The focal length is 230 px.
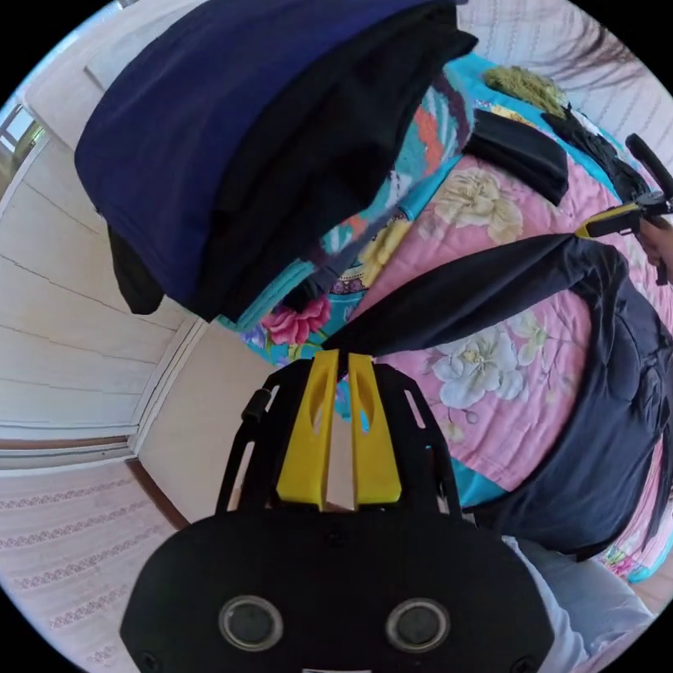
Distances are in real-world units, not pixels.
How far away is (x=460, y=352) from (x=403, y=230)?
0.744 feet

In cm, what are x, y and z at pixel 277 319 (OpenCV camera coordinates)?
(-10.3, -3.1, 40.0)

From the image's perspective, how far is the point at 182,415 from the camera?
1.08 metres

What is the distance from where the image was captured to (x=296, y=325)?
390 mm

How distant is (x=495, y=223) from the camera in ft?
1.20

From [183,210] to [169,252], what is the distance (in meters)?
0.03

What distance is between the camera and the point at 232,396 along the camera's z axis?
1.04 metres

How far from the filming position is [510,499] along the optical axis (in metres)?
0.28

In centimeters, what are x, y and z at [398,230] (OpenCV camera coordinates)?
(10.7, -18.7, 37.8)

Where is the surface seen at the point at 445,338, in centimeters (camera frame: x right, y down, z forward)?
(15.6, 0.1, 31.3)

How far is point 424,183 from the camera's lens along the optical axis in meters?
0.39

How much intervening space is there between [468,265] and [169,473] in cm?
171.3

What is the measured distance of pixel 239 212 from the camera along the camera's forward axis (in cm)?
14.1

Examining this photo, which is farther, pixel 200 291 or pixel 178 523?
pixel 178 523

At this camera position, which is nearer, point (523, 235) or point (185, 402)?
point (523, 235)

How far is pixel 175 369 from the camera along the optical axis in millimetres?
1088

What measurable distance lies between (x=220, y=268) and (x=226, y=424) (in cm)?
108.5

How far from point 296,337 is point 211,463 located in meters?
1.09

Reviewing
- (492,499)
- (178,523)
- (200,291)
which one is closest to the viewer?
(200,291)

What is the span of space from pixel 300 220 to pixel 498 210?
0.45 metres

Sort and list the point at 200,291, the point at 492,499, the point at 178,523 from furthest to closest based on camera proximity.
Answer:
the point at 178,523 > the point at 492,499 > the point at 200,291

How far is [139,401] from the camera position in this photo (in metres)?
1.09

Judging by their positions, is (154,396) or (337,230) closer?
(337,230)
